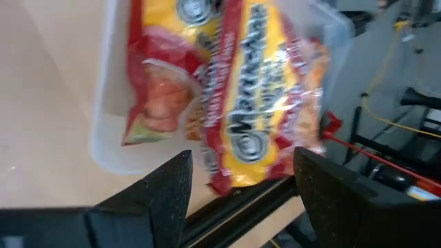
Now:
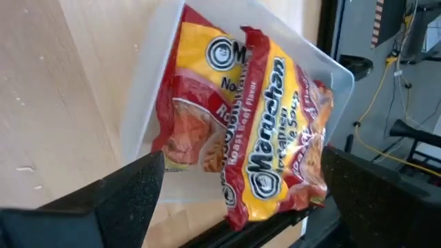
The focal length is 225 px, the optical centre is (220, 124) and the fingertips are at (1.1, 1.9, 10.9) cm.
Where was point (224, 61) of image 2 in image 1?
[197, 15]
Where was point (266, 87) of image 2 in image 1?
[242, 39]
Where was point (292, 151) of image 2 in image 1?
[280, 110]
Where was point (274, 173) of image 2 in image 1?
[260, 135]
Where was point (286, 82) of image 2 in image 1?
[268, 33]
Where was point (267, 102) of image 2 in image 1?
[244, 56]
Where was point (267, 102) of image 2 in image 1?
[244, 55]
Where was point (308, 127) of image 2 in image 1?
[298, 84]
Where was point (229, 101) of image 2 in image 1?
[206, 61]
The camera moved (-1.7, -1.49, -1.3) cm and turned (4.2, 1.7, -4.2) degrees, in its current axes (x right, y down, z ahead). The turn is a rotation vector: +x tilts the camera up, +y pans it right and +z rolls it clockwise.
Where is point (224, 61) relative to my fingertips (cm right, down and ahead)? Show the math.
Match in image 1: (197, 15)
Lens distortion: small
Without the rotation = (197, 15) rotated by (-4.2, -1.7, 4.2) degrees = (198, 33)
Parallax in y = 33 - 61 = -28 px
Pixels from centre = 33 - 124 = -91 px
Depth = (focal length * move down - pixels from centre * move ahead) / parallax = (225 * (-1.49) - (-91) * (-1.3)) / (-28) = (-335.25 - 118.3) / (-28) = -453.55 / (-28) = 16.2 cm
Right of the camera = (x - centre x) * depth / focal length = (224 - 220) * 16.2 / 225 = 0.3 cm
Down from the camera = (y - centre y) * depth / focal length = (61 - 124) * 16.2 / 225 = -4.5 cm
From the fingertips = (right, down, depth) - fingertips = (0.3, -4.5, 16.2) - (1.1, 1.9, 10.9) = (-0.8, -6.4, 5.3) cm
Between the fingers? no
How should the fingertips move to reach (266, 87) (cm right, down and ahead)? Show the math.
Match in image 1: (242, 39)
Lens distortion: small
Without the rotation = (242, 39) rotated by (-4.2, -1.7, 4.2) degrees = (240, 59)
Parallax in y = 59 - 87 = -28 px
Pixels from centre = 59 - 124 = -65 px
Depth = (focal length * move down - pixels from centre * move ahead) / parallax = (225 * (-1.49) - (-65) * (-1.3)) / (-28) = (-335.25 - 84.5) / (-28) = -419.75 / (-28) = 15.0 cm
Right of the camera = (x - centre x) * depth / focal length = (266 - 220) * 15.0 / 225 = 3.1 cm
Down from the camera = (y - centre y) * depth / focal length = (87 - 124) * 15.0 / 225 = -2.5 cm
From the fingertips = (right, down, depth) - fingertips = (3.1, -2.5, 15.0) - (1.1, 1.9, 10.9) = (2.0, -4.4, 4.1) cm
Between the fingers? no
